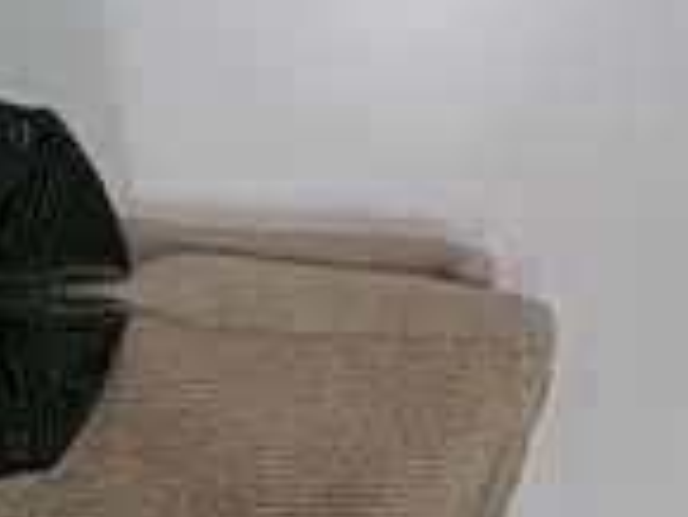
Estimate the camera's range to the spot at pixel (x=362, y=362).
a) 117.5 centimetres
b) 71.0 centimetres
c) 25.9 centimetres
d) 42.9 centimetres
c) 25.9 centimetres
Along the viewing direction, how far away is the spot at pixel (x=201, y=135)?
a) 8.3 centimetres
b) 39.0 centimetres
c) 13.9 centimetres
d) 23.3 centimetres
d) 23.3 centimetres
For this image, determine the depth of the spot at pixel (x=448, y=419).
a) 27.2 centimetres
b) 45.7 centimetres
a) 27.2 centimetres
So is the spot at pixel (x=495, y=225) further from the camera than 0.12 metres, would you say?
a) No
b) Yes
b) Yes
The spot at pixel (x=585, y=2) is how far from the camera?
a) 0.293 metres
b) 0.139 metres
a) 0.293 metres
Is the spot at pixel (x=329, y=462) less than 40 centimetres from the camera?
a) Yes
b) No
a) Yes
